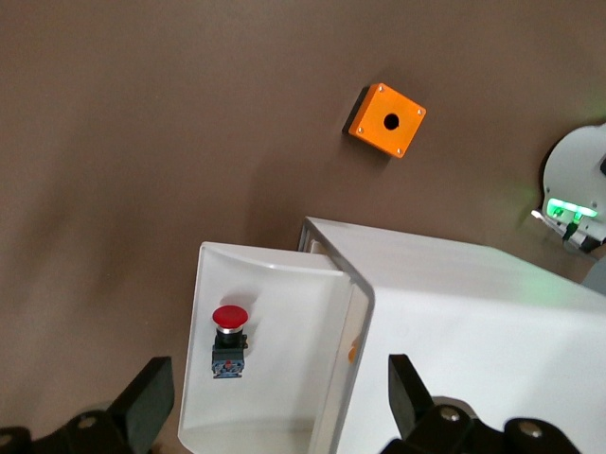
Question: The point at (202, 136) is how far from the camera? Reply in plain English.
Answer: The point at (202, 136) is at a depth of 50.7 centimetres.

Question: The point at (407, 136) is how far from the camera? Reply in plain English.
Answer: The point at (407, 136) is at a depth of 49.9 centimetres.

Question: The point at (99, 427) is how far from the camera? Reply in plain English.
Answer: The point at (99, 427) is at a depth of 10.0 centimetres.

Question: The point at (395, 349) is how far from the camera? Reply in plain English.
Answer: The point at (395, 349) is at a depth of 31.7 centimetres.

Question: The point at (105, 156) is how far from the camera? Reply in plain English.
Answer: The point at (105, 156) is at a depth of 49.0 centimetres.

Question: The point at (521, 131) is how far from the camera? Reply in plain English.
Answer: The point at (521, 131) is at a depth of 60.0 centimetres.

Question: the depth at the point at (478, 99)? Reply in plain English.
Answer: The distance between the camera and the point at (478, 99) comes out to 56.8 centimetres.

